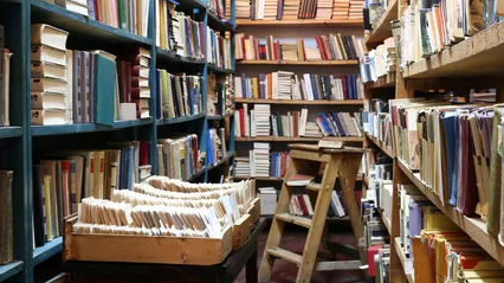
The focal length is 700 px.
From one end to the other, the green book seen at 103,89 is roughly 25 centimetres.
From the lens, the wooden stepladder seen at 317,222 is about 367 centimetres away.
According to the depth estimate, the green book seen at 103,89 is 246 centimetres from the camera.
